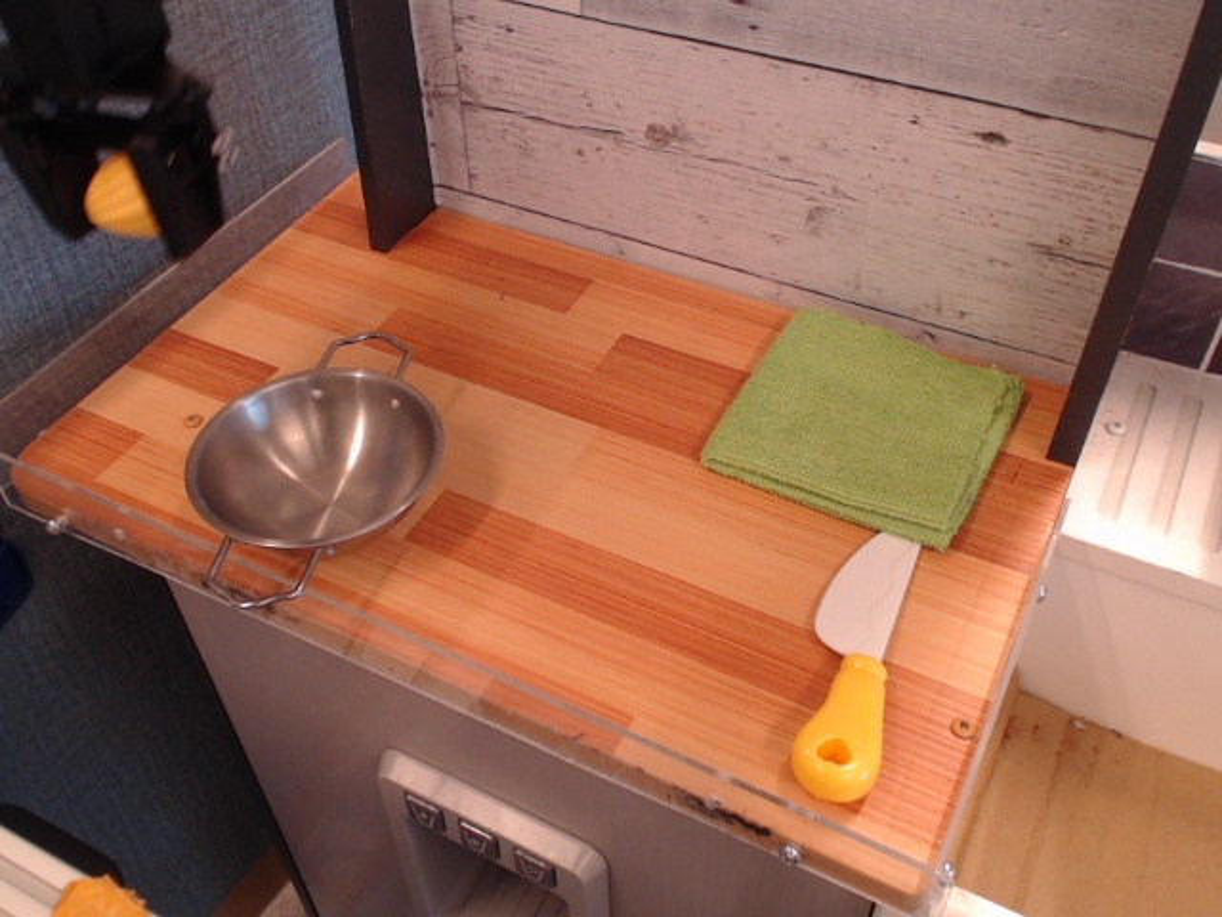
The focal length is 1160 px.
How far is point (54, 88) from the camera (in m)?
0.374
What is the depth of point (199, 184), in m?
0.411
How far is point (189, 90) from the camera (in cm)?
36.7
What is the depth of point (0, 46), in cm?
39.7
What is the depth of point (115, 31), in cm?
37.7
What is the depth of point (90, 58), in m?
0.370
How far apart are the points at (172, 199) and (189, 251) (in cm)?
2.4
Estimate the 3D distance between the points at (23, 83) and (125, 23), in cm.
3.9
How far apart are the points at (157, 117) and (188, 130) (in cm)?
1.0
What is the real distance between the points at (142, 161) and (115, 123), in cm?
2.5
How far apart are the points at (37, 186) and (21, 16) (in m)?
0.070
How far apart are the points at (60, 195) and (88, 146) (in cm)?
2.9
